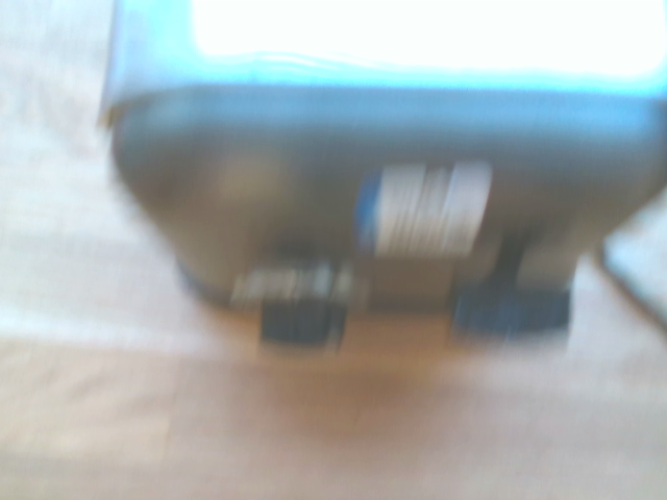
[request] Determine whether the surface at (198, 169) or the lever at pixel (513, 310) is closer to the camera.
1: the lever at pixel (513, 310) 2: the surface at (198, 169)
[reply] 2
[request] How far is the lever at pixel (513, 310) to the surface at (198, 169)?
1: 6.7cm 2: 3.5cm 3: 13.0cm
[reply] 3
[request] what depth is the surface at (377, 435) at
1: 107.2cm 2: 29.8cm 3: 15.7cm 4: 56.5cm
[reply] 2
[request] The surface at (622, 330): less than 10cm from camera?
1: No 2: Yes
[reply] 1
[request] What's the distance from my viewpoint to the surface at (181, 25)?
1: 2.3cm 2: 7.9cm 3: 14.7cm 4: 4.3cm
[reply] 3
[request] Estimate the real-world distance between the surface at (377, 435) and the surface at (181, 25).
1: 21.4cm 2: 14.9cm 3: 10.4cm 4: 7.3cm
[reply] 1
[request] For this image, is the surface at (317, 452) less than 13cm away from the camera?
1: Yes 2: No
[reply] 2
